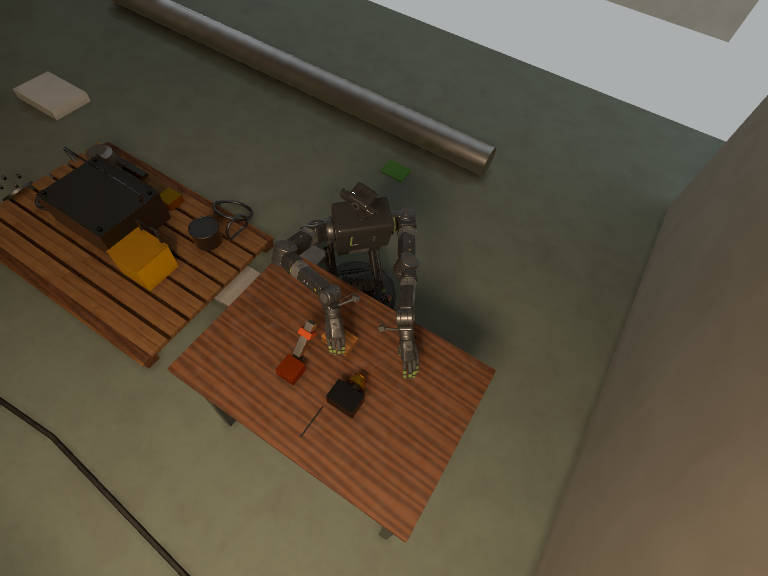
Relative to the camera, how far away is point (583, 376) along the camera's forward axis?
9.660 ft

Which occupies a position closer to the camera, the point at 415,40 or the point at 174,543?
the point at 174,543

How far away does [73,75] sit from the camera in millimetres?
4250

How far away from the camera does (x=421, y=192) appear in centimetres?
374.7

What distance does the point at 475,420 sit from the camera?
273.3cm

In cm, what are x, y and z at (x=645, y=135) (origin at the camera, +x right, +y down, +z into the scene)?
(258.8, -151.0, 438.9)

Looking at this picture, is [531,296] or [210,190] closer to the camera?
[531,296]

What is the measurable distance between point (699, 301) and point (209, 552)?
9.117 ft

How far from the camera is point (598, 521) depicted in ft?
6.43

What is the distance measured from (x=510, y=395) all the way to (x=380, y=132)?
8.633 ft

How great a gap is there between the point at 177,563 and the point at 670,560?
2.17 m

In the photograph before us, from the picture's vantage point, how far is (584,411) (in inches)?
110.82

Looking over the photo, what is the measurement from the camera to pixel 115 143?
12.461ft

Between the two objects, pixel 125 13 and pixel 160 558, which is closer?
pixel 160 558

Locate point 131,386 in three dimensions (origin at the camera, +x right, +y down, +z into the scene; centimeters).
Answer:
(-153.4, 59.8, 269.3)

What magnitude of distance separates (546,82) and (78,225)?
179.14 inches

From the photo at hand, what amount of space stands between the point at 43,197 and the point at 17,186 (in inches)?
20.02

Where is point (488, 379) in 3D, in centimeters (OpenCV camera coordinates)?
(46.6, 40.8, 197.5)

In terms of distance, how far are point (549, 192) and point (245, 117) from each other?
2832mm

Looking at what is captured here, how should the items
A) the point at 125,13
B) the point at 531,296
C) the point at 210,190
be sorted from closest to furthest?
the point at 531,296
the point at 210,190
the point at 125,13

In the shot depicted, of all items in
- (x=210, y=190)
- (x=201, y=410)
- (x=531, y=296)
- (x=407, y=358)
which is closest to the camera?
(x=407, y=358)

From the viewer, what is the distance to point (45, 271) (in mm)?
2941

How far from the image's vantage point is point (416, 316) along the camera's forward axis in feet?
10.16
